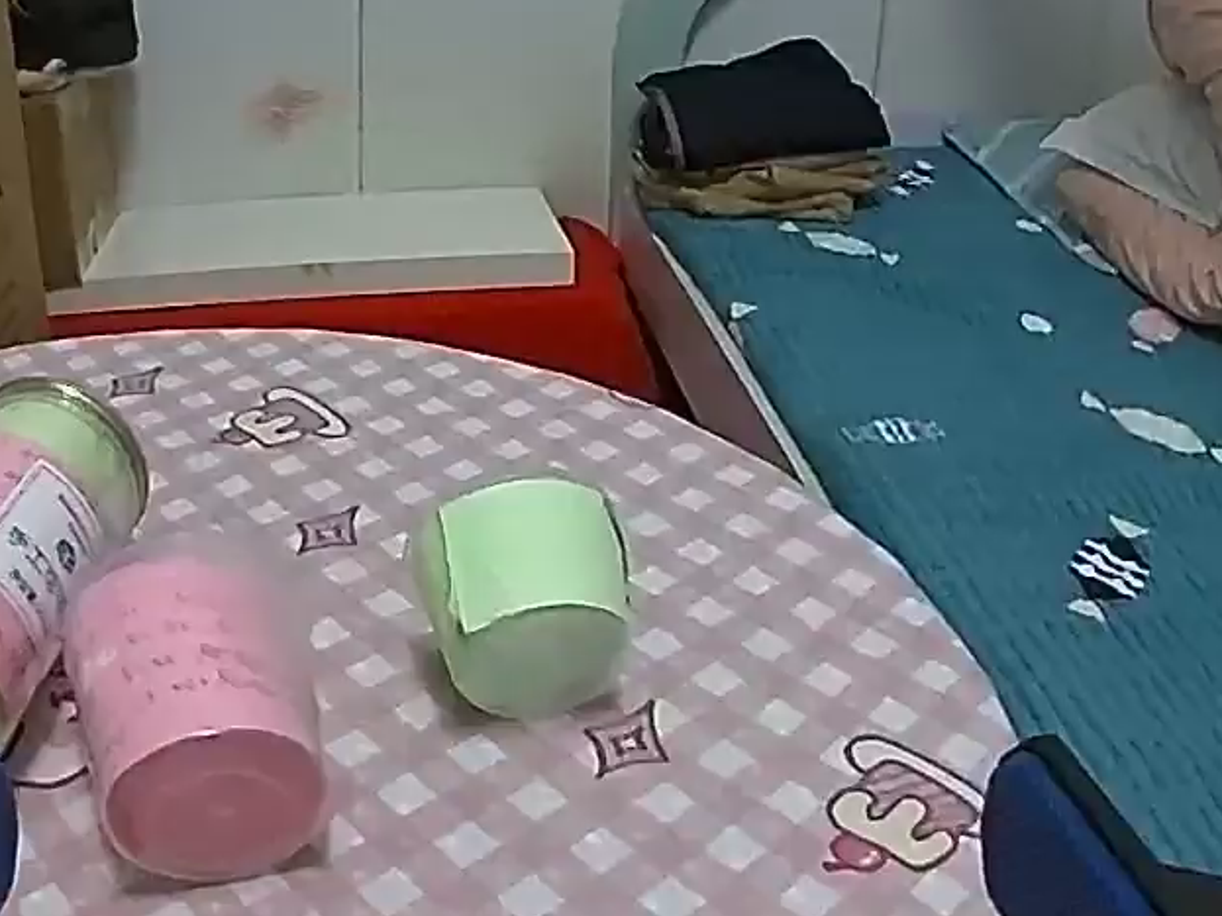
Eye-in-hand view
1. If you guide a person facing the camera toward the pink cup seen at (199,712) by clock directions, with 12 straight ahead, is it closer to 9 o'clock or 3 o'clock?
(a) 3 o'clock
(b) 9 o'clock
(a) 3 o'clock
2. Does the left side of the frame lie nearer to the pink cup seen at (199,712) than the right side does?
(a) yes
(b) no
(a) yes
